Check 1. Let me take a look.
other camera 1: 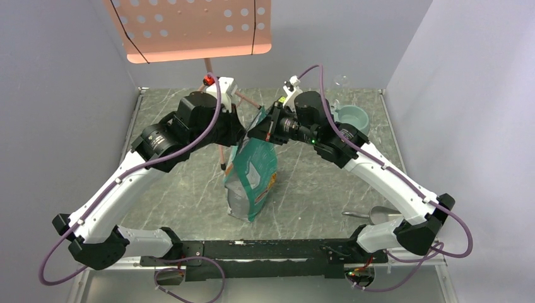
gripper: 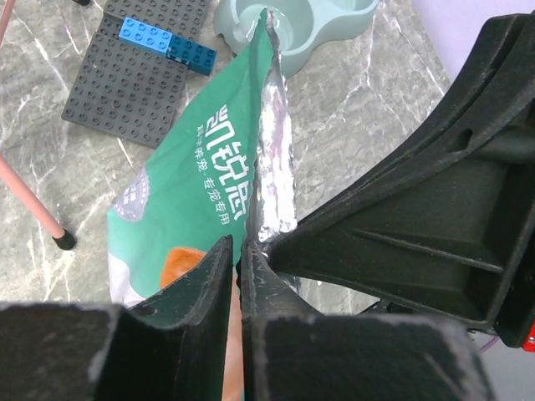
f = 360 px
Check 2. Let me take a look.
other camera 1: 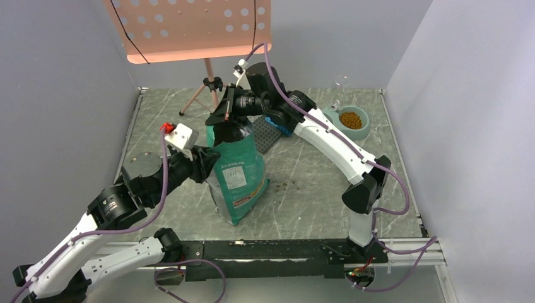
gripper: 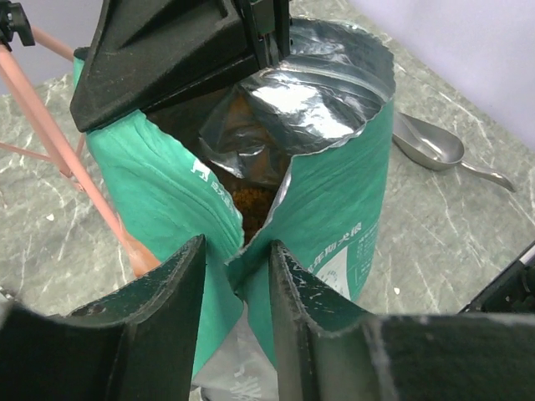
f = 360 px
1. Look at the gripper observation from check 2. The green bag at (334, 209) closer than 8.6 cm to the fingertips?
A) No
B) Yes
B
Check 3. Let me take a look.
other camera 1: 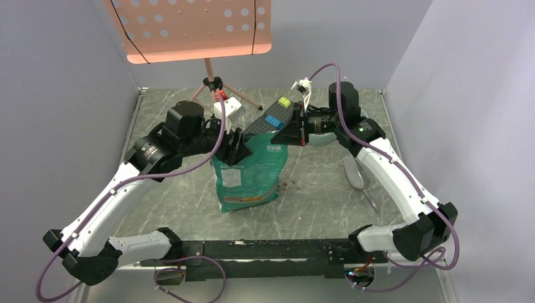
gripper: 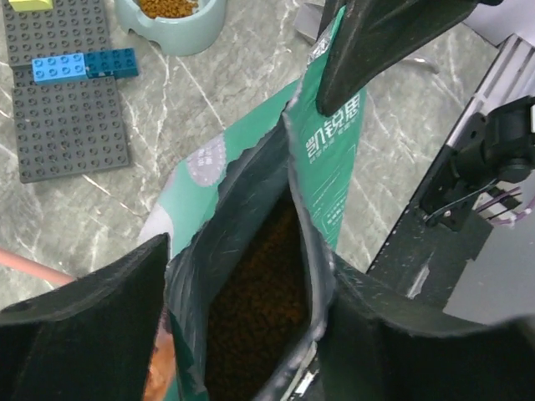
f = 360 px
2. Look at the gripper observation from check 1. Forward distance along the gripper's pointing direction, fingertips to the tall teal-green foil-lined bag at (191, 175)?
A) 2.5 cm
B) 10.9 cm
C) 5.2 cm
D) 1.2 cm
C
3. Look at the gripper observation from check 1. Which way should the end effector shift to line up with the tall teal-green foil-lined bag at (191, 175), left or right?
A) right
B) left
B
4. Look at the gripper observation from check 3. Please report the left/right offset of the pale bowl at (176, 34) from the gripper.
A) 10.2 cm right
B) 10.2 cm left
B
